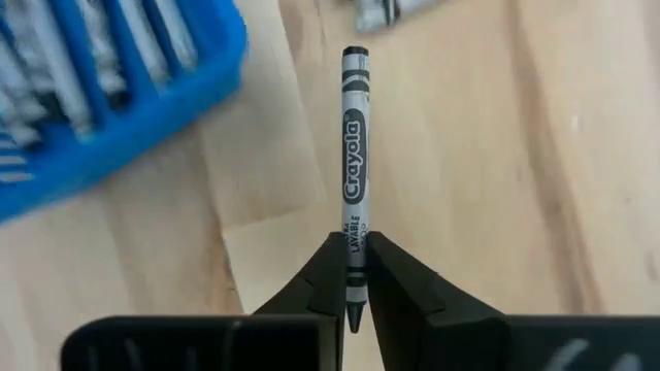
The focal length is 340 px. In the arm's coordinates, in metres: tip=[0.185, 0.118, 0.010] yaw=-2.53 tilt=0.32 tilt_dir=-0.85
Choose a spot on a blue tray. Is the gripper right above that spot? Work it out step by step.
Blue tray: at (69, 164)
Where the gripper would land: (357, 229)
Error right in the image ≈ -0.074 m
Error up in the image ≈ 0.025 m
Image right, in the arm's axes = (cos(yaw), sin(yaw)) = (cos(-2.53), sin(-2.53)) = (-0.819, -0.574)
Image up, in the arm's axes = (-sin(yaw), cos(yaw)) = (0.574, -0.819)
Move = error right × image right + error up × image up = -0.074 × (-0.819, -0.574) + 0.025 × (0.574, -0.819) = (0.075, 0.022) m
New position = tip + move = (0.185, 0.118) + (0.075, 0.022) = (0.260, 0.140) m
Distance to move = √(0.075² + 0.022²) = 0.078 m
Lined up (within 0.02 m)? 0.078 ≥ 0.02, so no
